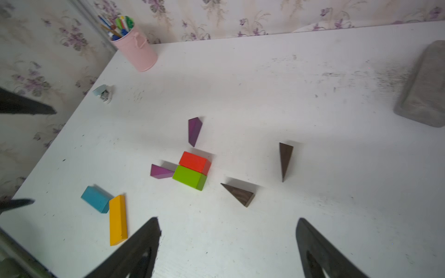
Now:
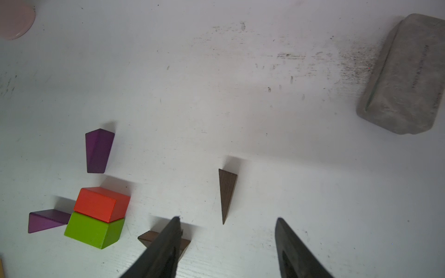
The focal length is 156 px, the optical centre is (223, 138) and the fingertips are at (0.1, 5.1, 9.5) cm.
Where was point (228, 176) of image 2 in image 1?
[286, 147]
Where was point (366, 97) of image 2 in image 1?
[401, 99]
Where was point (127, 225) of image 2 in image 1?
[208, 181]
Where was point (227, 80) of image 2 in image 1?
[283, 91]
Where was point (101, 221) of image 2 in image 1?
[196, 171]
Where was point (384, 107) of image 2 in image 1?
[416, 103]
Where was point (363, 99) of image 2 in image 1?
[399, 101]
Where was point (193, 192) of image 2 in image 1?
[257, 162]
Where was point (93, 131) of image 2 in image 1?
[193, 118]
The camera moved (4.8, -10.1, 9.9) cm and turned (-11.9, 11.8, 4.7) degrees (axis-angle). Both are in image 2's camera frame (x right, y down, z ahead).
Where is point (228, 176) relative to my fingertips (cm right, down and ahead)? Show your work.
In image 1: (286, 147)
Lens distortion: small
Corrected for the turn = (286, 147) rotated by (11.9, -11.8, -4.7) degrees = (251, 111)
Shift in y = 111 - 176 = -65 px
Pixels from centre = 111 - 138 = -27 px
Depth = (focal length * move down - pixels from centre * move ahead) / shift = (156 * (-10.1) - (-27) * 9.9) / (-65) = (-1575.6 - (-267.3)) / (-65) = -1308.3 / (-65) = 20.1 cm
Right of the camera: about 0.6 cm
Down from the camera: about 4.6 cm
Offset = (right, down, depth) - fingertips = (0.6, 4.6, 20.1) - (0.1, 5.1, 9.5) = (0.5, -0.5, 10.6) cm
Is that point where the fingertips would close? no
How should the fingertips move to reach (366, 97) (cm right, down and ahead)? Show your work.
In image 1: (401, 99)
Lens distortion: small
Corrected for the turn = (401, 99) rotated by (11.9, -11.8, -4.7) degrees = (346, 61)
Shift in y = 61 - 97 = -36 px
Pixels from centre = 61 - 138 = -77 px
Depth = (focal length * move down - pixels from centre * move ahead) / shift = (156 * (-10.1) - (-77) * 9.9) / (-36) = (-1575.6 - (-762.3)) / (-36) = -813.3 / (-36) = 22.6 cm
Right of the camera: about 20.7 cm
Down from the camera: about -5.5 cm
Offset = (right, down, depth) - fingertips = (20.7, -5.5, 22.6) - (0.1, 5.1, 9.5) = (20.6, -10.6, 13.1) cm
Is that point where the fingertips would close? no
